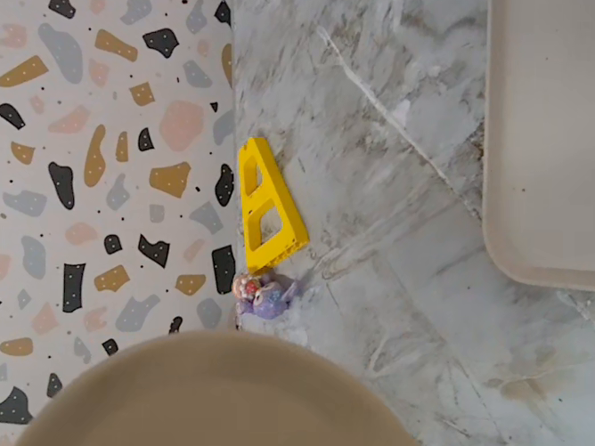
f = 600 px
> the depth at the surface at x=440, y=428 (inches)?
That's 17.5 in.
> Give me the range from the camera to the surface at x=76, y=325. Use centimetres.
66.0 cm from the camera.
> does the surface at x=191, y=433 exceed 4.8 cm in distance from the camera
yes
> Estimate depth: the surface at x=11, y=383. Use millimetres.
I'd say 617 mm.
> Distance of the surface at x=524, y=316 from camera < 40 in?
yes
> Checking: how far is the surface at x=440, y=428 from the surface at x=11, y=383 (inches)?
~17.9 in
